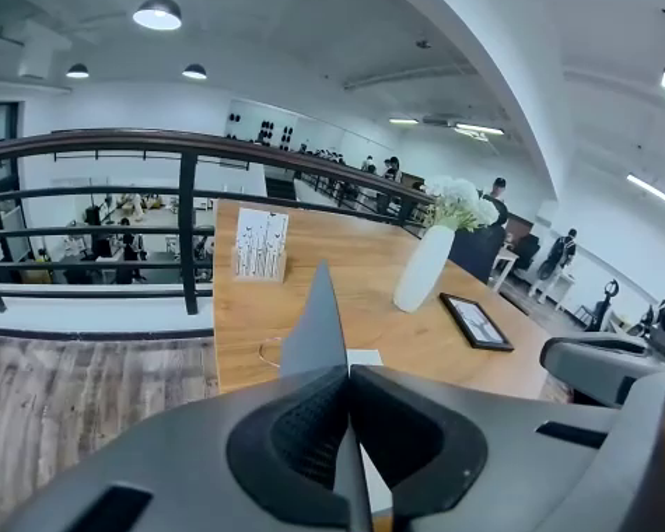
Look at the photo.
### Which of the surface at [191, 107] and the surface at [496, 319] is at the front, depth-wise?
the surface at [496, 319]

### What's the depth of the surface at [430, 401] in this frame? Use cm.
about 6.6cm

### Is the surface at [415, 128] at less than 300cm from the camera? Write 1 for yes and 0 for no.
0

